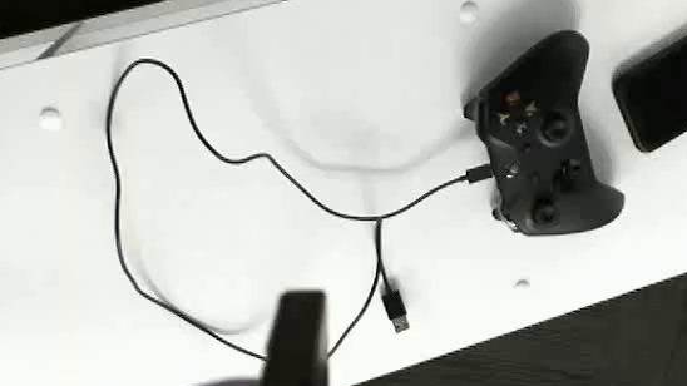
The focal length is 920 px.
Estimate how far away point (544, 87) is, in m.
0.66
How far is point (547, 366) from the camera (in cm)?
152.0
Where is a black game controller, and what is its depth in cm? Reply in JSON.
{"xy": [553, 196], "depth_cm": 68.1}
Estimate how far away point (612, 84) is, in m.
0.72
